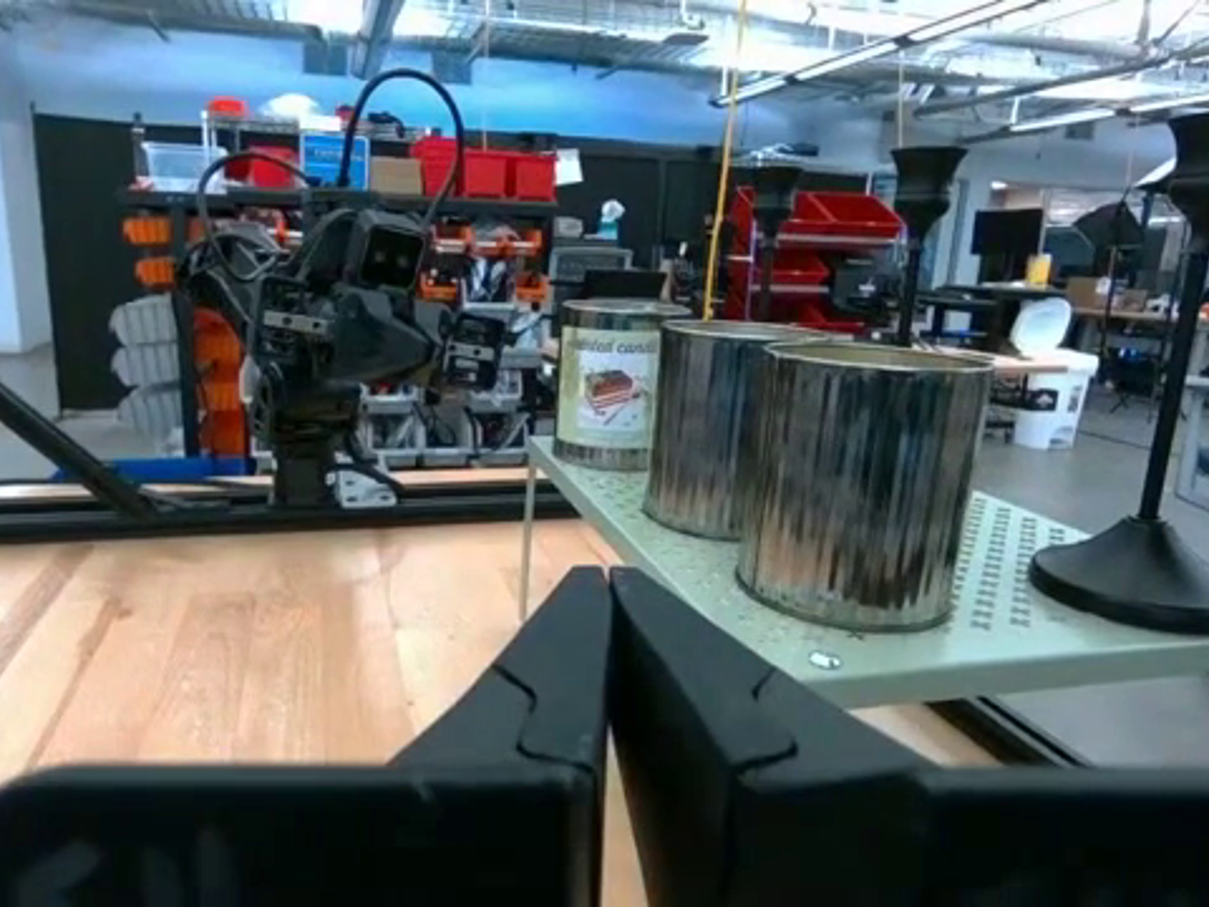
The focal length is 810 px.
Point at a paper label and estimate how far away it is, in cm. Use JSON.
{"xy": [608, 356], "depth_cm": 43.6}
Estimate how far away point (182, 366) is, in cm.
249.2
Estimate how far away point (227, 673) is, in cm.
48.7
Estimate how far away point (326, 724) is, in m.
0.44
